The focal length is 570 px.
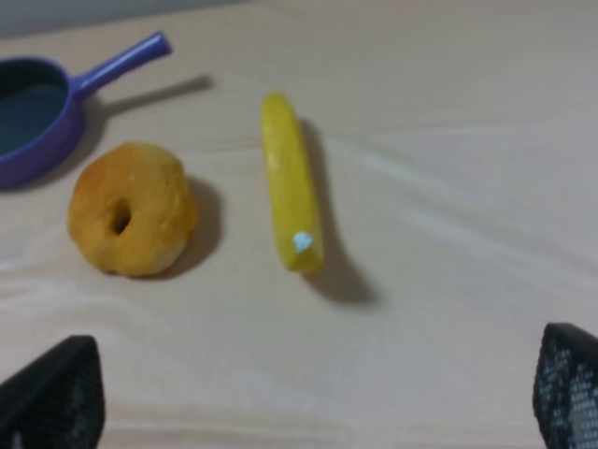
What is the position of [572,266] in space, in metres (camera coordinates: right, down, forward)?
(0.195, 0.029, 0.414)

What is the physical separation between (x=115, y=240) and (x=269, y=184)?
12.6cm

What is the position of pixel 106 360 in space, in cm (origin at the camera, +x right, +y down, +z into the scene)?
(-13.9, 9.7, 41.1)

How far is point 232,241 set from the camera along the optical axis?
18.02 inches

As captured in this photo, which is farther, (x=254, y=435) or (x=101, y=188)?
(x=101, y=188)

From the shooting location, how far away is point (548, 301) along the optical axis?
40.1 centimetres

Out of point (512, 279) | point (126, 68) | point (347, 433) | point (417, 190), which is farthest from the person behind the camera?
point (126, 68)

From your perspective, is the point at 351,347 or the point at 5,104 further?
the point at 5,104

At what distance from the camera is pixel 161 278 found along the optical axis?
17.54 inches

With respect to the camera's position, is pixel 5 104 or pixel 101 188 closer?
pixel 101 188

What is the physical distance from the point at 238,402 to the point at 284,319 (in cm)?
6.6

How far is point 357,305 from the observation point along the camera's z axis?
0.414m

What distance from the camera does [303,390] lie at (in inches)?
15.12

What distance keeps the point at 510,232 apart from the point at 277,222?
177mm

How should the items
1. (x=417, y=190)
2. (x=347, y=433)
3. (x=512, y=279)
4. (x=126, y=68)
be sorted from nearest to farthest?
(x=347, y=433)
(x=512, y=279)
(x=417, y=190)
(x=126, y=68)

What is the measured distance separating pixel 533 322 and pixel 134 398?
27.8 cm

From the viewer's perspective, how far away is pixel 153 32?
0.624 m

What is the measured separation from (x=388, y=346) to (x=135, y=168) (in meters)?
0.233

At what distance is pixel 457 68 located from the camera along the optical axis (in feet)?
1.780

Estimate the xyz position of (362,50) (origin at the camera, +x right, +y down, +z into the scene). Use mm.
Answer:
(61, -174, 572)

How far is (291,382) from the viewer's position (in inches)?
15.27

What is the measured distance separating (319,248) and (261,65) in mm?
264

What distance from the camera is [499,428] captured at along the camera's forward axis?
1.174ft
